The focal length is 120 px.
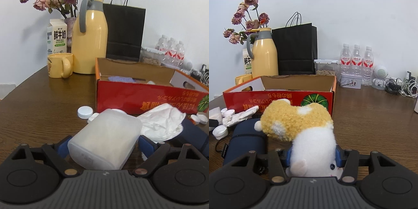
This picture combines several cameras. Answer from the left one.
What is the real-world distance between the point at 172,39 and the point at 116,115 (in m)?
0.69

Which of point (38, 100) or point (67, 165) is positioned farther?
point (38, 100)

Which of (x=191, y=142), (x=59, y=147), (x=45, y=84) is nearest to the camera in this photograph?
(x=59, y=147)

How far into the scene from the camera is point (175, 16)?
491 mm

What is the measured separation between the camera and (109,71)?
1.365 ft

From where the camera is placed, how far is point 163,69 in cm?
42.0

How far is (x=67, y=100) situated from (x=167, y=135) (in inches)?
8.74

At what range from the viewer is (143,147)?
4.85 inches

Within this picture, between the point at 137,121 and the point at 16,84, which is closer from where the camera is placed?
the point at 137,121

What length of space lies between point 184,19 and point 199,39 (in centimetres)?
18.2

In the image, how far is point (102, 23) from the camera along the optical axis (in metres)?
0.37

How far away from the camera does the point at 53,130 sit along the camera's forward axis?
0.616ft

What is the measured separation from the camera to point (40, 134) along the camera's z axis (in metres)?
0.17

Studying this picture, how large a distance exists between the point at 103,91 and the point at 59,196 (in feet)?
0.59

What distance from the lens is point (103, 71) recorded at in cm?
41.4

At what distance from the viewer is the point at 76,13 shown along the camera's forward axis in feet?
1.42

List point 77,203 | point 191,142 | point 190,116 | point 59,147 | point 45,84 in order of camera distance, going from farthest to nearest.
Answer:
point 45,84 → point 190,116 → point 191,142 → point 59,147 → point 77,203

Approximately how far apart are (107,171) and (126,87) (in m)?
0.16

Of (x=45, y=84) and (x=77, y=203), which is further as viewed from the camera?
(x=45, y=84)

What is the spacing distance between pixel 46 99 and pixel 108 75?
0.776ft

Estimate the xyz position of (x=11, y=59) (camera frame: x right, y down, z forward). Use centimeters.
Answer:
(-65.3, -31.7, 61.4)

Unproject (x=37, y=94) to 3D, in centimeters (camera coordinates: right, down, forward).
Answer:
(-18.2, -3.0, 29.1)

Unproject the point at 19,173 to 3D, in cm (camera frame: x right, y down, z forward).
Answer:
(-4.8, 3.9, 4.6)
